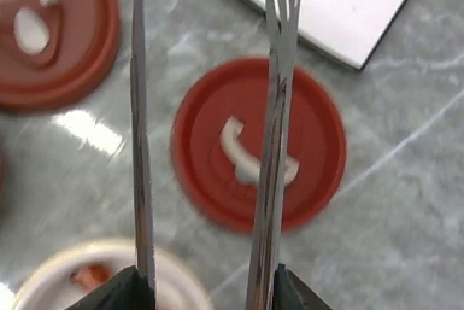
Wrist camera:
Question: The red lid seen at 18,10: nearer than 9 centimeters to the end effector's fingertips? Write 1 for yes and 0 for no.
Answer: 0

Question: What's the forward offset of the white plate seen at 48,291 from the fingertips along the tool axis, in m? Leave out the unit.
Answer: 0.052

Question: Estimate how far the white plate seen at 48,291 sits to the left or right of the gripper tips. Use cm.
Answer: left 8.9

